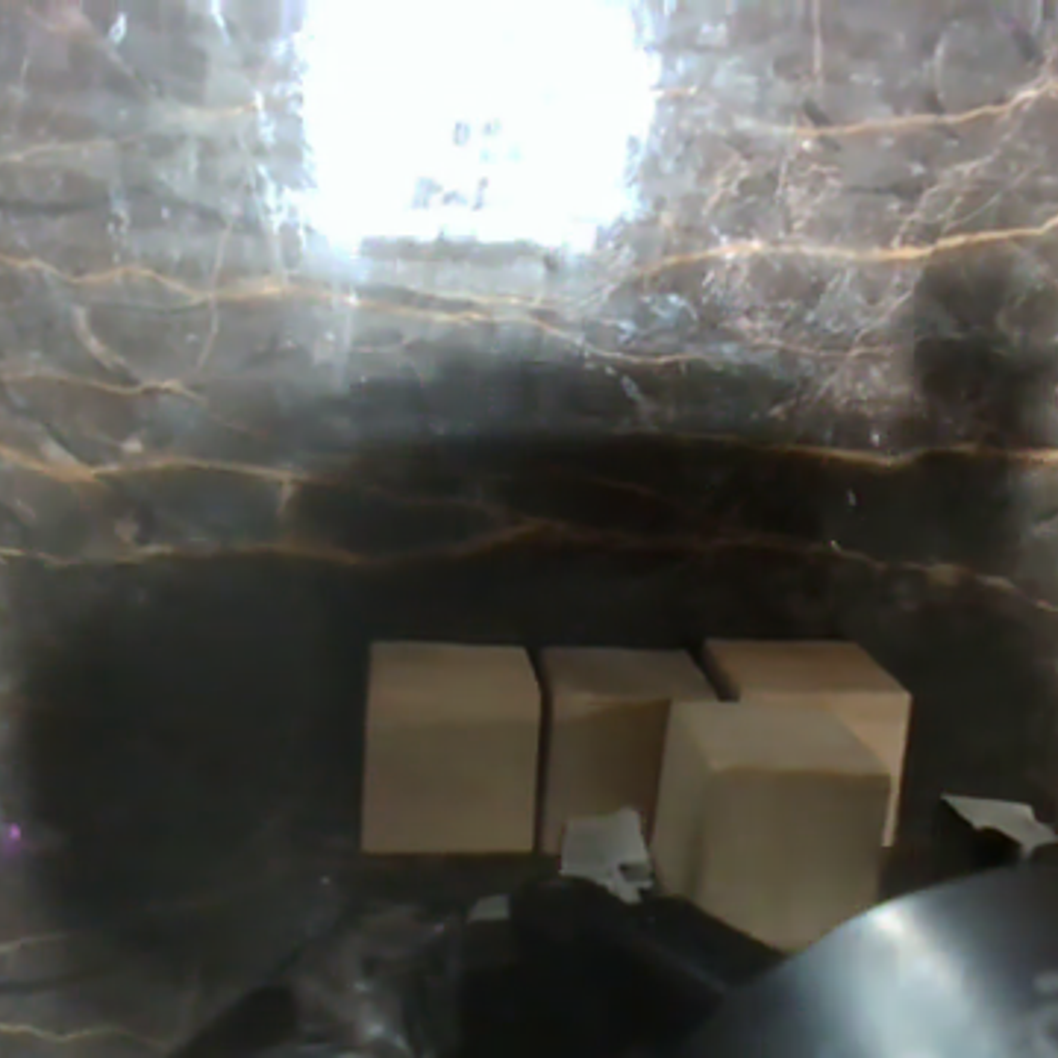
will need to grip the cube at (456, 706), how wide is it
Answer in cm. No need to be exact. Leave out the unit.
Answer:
3
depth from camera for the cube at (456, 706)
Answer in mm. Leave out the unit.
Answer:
227
